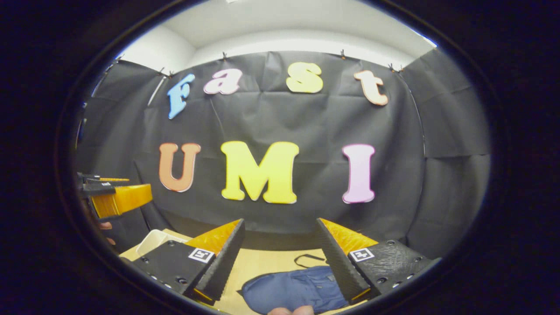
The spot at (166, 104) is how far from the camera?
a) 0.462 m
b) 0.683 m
b
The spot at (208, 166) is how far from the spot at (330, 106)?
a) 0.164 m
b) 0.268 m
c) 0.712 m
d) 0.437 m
c
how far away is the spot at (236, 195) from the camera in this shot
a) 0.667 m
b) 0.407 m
a
